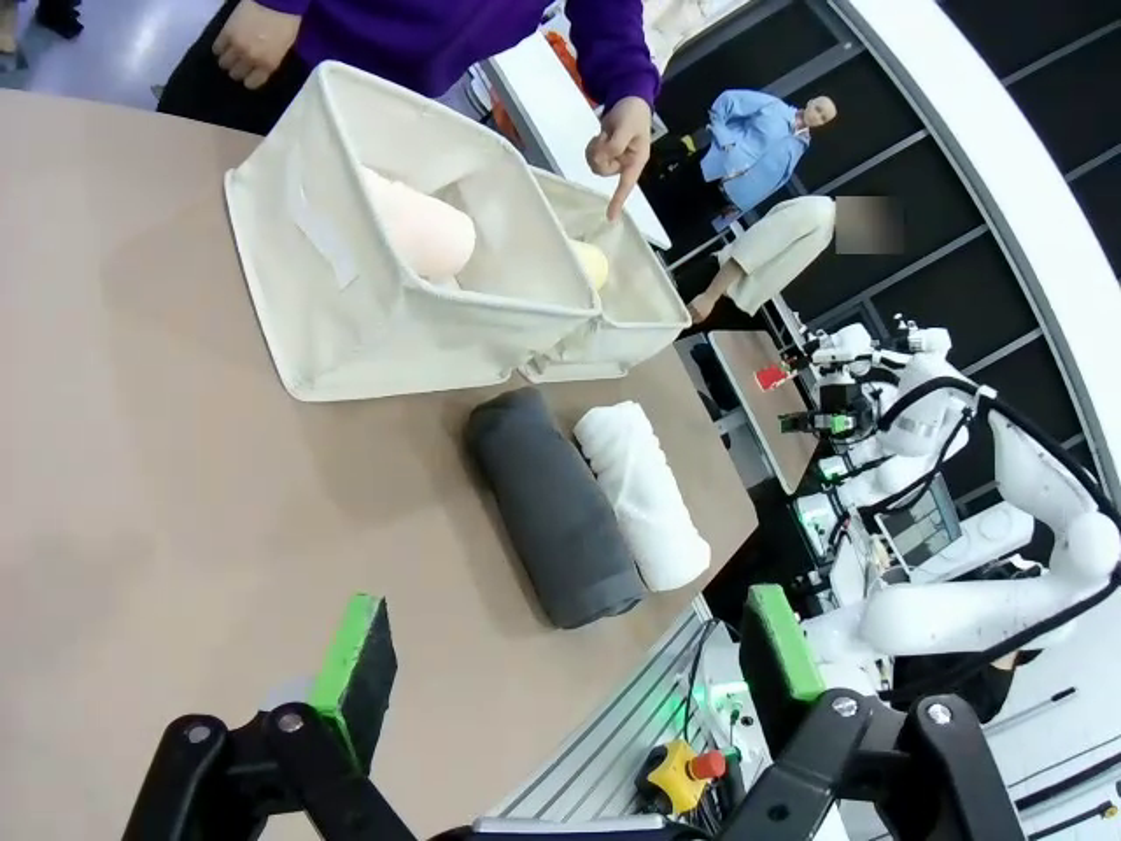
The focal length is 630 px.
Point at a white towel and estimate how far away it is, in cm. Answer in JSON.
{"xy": [645, 489], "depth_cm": 65.9}
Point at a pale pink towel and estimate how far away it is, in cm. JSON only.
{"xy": [421, 225], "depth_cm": 52.5}
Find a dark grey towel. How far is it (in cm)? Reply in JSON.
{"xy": [549, 508], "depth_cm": 50.9}
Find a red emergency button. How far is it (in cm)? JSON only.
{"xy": [673, 766], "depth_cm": 73.6}
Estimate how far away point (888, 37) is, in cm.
329.9
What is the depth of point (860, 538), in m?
2.42
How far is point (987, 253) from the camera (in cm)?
334.6
